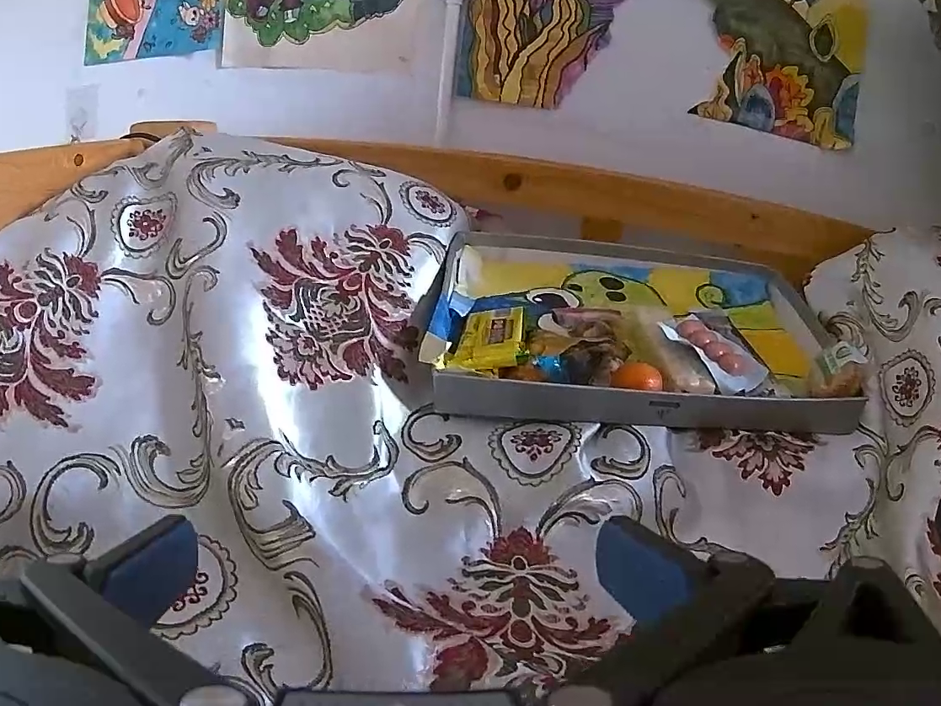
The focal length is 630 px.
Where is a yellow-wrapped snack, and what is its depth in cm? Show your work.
Location: (493, 334)
Opposite edges: (459, 341), (523, 337)
Span in the image = √((523 - 459)² + (341 - 337)²) = 64 px
Real span ≈ 4.9 cm
Depth = focal length × real span / span in the image = 630 × 4.9 / 64 = 48.2 cm
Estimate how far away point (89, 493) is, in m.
0.304
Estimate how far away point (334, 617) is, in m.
0.266
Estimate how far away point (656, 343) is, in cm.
46.0
